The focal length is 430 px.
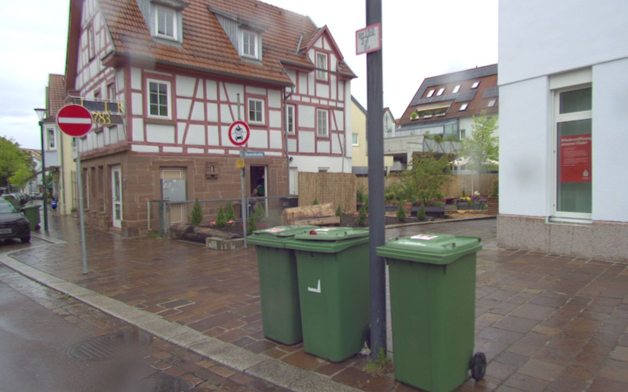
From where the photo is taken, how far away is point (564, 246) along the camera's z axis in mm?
7718

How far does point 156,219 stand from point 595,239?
1208 cm

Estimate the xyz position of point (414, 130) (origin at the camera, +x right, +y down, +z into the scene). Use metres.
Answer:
(10.65, -6.73, 45.55)

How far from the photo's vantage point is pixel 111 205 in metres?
15.6

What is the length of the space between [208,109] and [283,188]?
435cm

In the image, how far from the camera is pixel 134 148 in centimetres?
1369

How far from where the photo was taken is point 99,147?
16.4 metres

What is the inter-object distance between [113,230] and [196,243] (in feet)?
17.1

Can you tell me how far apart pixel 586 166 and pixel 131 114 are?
1238 centimetres

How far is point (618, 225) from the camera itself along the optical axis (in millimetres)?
7023

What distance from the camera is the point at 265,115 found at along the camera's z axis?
17075mm

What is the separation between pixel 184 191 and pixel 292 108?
6969 millimetres

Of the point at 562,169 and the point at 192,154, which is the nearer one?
the point at 562,169

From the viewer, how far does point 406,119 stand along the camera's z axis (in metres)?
49.9

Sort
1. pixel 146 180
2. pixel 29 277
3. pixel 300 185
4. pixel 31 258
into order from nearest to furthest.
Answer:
1. pixel 29 277
2. pixel 31 258
3. pixel 146 180
4. pixel 300 185

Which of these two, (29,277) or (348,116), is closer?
(29,277)

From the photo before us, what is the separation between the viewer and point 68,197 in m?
29.0

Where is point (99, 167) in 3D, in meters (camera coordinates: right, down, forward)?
(-8.33, -1.07, 16.65)

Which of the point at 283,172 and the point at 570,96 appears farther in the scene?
the point at 283,172

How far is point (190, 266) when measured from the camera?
49.0 feet

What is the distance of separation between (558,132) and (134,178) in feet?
38.6

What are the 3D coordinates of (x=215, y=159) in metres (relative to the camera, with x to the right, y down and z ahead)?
(-3.60, -1.28, 15.58)

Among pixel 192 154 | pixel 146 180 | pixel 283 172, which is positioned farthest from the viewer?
pixel 283 172
